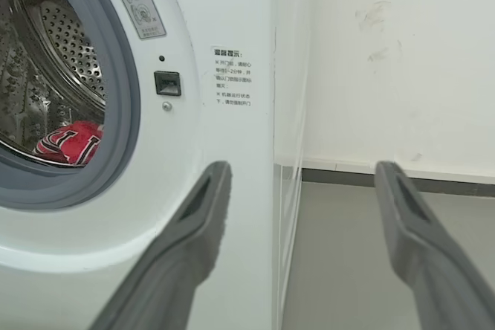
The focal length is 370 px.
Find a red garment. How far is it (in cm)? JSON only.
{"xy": [69, 146], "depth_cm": 48.0}
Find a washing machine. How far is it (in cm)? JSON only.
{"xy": [82, 67], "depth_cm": 76.0}
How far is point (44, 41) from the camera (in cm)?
74.5
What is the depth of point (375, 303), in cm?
69.9
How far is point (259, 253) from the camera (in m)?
0.40
